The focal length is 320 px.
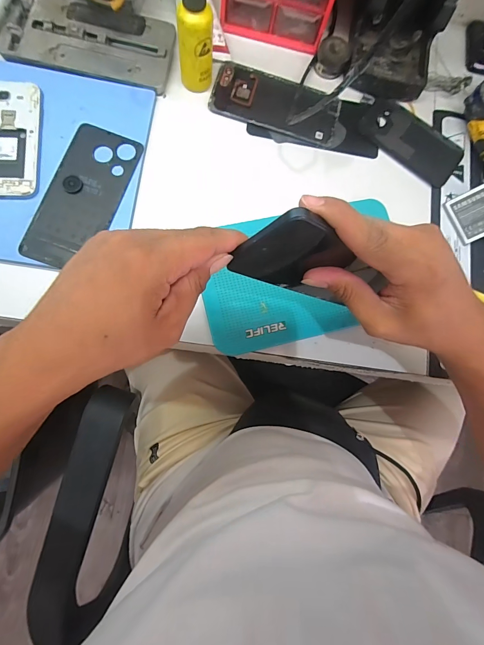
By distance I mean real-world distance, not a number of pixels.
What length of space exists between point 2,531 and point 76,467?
290mm

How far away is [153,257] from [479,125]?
1.445ft

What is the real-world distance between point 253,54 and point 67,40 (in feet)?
0.68

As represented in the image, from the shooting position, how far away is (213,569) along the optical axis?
0.20m

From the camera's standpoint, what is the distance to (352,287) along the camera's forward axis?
0.772 feet

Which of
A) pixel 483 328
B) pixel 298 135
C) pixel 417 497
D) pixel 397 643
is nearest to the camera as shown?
pixel 397 643

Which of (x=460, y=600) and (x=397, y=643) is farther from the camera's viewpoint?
(x=460, y=600)

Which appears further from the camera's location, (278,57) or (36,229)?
(278,57)

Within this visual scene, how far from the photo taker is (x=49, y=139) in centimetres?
33.6

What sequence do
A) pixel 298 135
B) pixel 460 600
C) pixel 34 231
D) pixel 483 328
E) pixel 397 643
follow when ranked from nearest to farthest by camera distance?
pixel 397 643 → pixel 460 600 → pixel 483 328 → pixel 34 231 → pixel 298 135

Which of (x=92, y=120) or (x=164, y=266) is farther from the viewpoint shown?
(x=92, y=120)

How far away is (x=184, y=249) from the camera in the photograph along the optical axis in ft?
0.61

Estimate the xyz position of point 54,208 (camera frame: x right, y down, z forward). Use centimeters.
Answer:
(-19.1, -11.6, 32.8)

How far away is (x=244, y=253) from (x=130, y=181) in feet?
0.67

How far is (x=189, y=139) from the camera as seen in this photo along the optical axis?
36.6 centimetres

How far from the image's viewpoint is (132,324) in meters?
0.18

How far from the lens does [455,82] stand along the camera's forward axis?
402 millimetres

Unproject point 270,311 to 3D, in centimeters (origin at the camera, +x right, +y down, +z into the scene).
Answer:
(3.0, -1.2, 34.1)

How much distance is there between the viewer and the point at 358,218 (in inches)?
7.53

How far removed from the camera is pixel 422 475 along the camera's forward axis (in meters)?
0.48

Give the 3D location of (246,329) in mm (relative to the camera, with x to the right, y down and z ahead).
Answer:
(5, 7, 335)

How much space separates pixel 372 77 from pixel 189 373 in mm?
457

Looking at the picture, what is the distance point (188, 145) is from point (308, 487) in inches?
14.73
